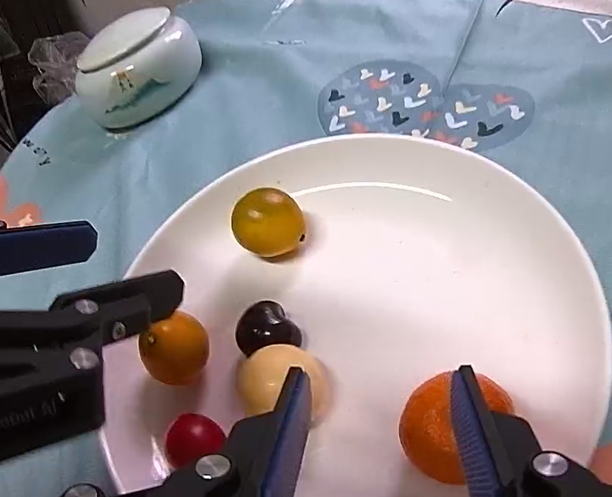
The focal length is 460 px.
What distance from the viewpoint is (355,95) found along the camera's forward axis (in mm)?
351

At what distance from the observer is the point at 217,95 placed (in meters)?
0.41

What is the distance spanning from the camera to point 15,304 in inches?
12.65

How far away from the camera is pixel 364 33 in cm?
41.1

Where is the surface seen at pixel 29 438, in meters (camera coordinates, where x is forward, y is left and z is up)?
(0.081, 0.063, -0.040)

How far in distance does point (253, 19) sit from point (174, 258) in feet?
1.19

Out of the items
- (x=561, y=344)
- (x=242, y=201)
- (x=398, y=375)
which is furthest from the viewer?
(x=242, y=201)

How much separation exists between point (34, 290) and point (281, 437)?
1.044ft

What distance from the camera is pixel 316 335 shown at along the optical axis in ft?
0.76

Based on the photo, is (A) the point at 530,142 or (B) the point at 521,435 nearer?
(B) the point at 521,435

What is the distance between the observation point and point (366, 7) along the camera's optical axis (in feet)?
1.45

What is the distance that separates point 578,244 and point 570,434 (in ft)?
0.29

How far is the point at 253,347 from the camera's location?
214 mm

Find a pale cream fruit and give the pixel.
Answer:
(276,384)

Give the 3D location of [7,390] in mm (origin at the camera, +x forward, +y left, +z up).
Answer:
(77, 64, -28)

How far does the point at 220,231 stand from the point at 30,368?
19.7 cm

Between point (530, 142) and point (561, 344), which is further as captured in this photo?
point (530, 142)

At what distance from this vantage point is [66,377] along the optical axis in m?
0.09
